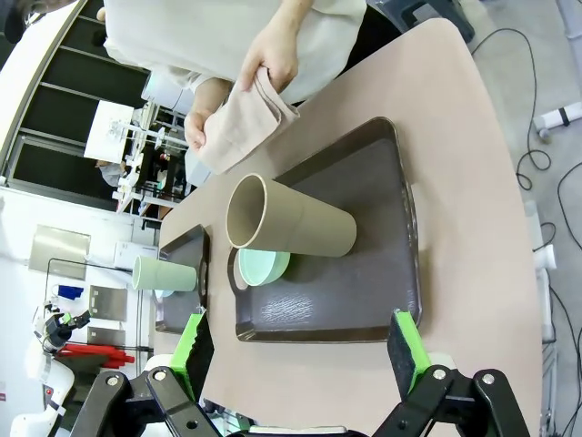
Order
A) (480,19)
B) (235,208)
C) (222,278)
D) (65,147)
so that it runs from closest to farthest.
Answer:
1. (235,208)
2. (222,278)
3. (480,19)
4. (65,147)

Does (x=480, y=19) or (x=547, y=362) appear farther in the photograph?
(x=480, y=19)

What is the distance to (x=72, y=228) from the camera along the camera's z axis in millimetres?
3629

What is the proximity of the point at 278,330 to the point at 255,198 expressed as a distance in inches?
9.83

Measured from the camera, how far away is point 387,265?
1.298 ft

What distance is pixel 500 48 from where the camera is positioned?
1061 millimetres

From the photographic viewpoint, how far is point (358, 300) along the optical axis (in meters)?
0.420

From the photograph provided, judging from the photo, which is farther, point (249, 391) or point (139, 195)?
point (139, 195)

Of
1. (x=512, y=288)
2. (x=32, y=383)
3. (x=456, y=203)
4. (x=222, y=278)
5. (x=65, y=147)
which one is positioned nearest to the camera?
(x=512, y=288)

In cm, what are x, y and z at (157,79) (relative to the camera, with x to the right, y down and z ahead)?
(-132.9, -141.4, 277.3)

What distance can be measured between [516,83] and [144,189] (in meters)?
3.183

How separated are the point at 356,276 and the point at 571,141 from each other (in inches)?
40.34

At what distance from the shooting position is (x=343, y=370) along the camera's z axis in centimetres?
42.2

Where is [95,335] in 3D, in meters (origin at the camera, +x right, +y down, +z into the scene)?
(-2.569, 1.399, 3.542)

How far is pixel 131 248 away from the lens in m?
3.979

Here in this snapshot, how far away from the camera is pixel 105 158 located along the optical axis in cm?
290.3

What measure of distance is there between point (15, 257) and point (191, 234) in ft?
12.589

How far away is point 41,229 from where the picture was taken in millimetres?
3294

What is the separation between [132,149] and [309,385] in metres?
3.559

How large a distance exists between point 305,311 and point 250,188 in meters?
0.216

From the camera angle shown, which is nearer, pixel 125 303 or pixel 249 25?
pixel 249 25

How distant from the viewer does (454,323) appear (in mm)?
315

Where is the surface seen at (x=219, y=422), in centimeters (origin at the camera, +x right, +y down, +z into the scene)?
(-24.1, 62.2, 90.0)
